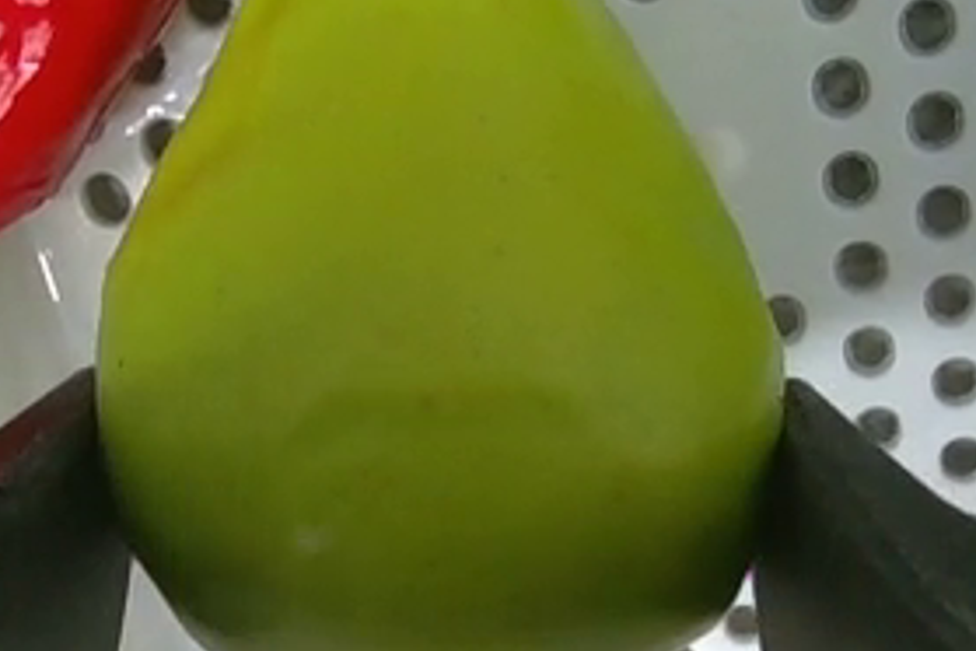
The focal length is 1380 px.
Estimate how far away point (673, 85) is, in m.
0.168
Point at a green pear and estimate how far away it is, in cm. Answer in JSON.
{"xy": [446, 365], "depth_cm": 11.6}
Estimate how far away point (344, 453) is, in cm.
11.5
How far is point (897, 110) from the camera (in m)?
0.165
